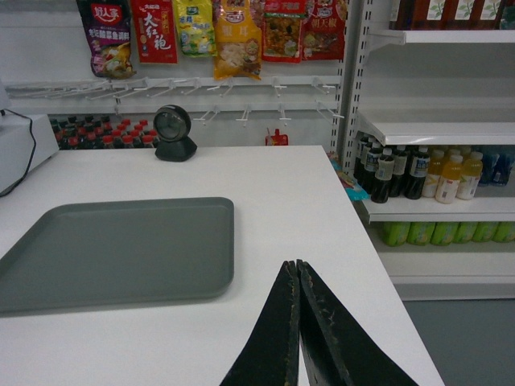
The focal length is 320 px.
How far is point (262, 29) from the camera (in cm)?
110.7
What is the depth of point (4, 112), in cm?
76.1
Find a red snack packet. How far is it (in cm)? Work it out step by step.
Position in the image: (153, 15)
Endpoints: (136, 33), (174, 29)
Apparent span = √((174 − 136)² + (33 − 29)²) = 38 px
Physical span ≈ 13.3 cm
Depth = focal length × physical span / apparent span = 320 × 13.3 / 38 = 112.0 cm
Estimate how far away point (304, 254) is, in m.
0.503
